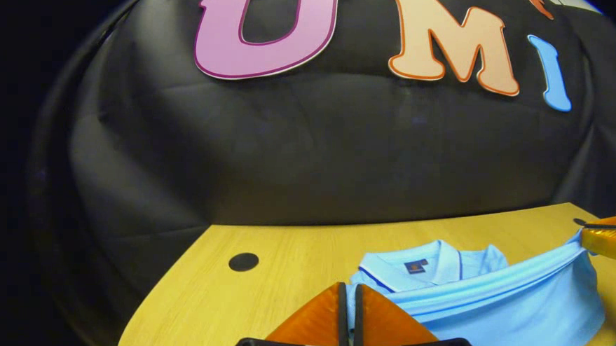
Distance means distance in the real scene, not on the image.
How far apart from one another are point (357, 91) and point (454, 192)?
30.3 centimetres

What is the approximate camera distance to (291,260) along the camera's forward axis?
13.14 inches

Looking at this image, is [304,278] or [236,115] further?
[236,115]

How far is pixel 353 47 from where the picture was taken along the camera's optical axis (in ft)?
1.099

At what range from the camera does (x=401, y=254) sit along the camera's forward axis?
1.000 ft

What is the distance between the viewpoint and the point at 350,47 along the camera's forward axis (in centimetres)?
33.5

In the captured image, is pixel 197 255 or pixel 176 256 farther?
pixel 176 256

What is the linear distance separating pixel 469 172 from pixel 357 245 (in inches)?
11.39

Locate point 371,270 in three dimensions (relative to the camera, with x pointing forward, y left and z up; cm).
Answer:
(27.9, -8.6, -15.5)

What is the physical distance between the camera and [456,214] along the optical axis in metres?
0.404

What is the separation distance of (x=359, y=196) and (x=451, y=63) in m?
0.356

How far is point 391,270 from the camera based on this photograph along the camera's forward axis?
270 mm

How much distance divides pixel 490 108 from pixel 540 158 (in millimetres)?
236

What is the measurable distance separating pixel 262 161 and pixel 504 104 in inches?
20.74

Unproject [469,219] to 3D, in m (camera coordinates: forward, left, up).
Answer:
(0.384, -0.346, -0.110)

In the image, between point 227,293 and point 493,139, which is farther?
point 493,139

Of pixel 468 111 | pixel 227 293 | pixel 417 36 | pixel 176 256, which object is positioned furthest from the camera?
pixel 176 256

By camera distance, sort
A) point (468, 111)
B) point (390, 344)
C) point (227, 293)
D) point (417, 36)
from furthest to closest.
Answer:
point (468, 111)
point (417, 36)
point (227, 293)
point (390, 344)

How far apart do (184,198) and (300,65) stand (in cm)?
38.3

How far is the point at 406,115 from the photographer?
363 millimetres

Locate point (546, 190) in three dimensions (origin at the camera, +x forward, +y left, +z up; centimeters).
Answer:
(35.3, -65.1, -3.2)

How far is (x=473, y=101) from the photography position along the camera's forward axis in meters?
0.337

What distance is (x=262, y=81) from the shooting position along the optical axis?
370 millimetres
